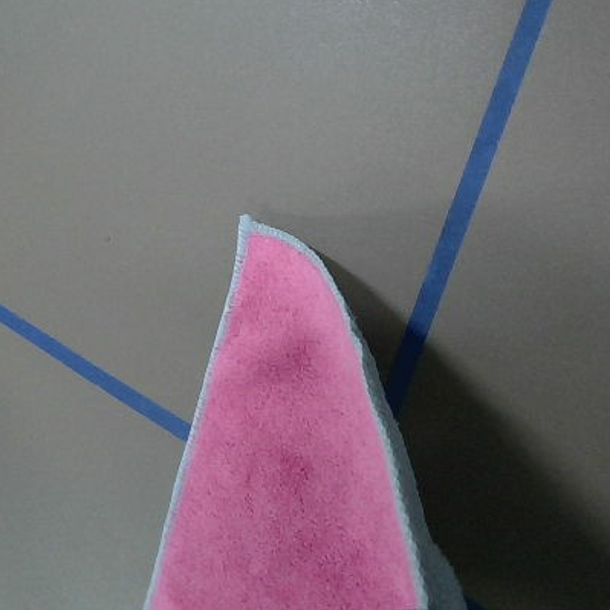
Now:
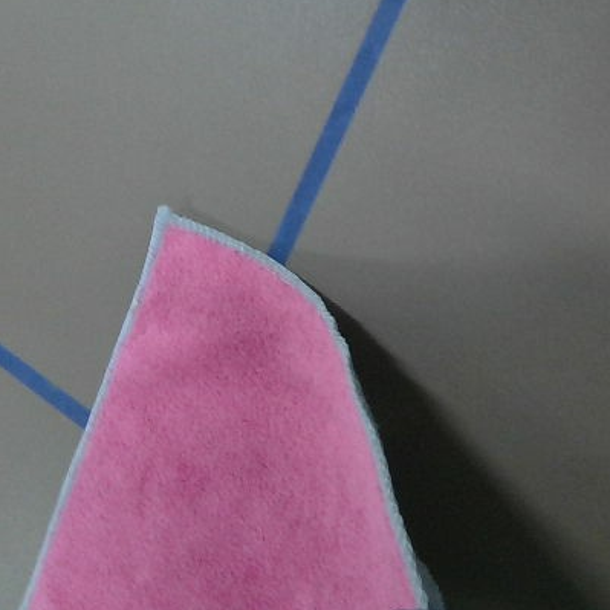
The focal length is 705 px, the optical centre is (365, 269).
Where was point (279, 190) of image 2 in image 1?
[423, 227]
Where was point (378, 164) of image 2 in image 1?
[526, 194]
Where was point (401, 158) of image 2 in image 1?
[550, 186]
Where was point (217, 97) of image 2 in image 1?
[351, 142]
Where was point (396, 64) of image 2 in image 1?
[536, 95]
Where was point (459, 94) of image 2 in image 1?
[606, 118]
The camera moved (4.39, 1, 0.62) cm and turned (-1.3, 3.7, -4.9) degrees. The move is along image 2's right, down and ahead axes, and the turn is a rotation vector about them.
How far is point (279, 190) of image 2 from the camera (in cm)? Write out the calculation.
Match in image 1: (423, 227)
Lens distortion: small
With the camera's turn undone = (423, 227) rotated by (1.3, -3.7, 4.9) degrees = (381, 214)
Shift in x = 381 - 279 = 102 px
Pixels from centre = 381 - 365 = 16 px
Depth = (focal length · move right - pixels from centre · move ahead) / shift = (705 · 4.39 - 16 · 0.62) / 102 = (3094.95 - 9.92) / 102 = 3085.03 / 102 = 30.2 cm
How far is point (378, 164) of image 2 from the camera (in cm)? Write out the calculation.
Match in image 1: (526, 194)
Lens distortion: small
With the camera's turn undone = (526, 194) rotated by (1.3, -3.7, 4.9) degrees = (486, 191)
Shift in x = 486 - 378 = 108 px
Pixels from centre = 486 - 365 = 121 px
Depth = (focal length · move right - pixels from centre · move ahead) / shift = (705 · 4.39 - 121 · 0.62) / 108 = (3094.95 - 75.02) / 108 = 3019.93 / 108 = 28.0 cm
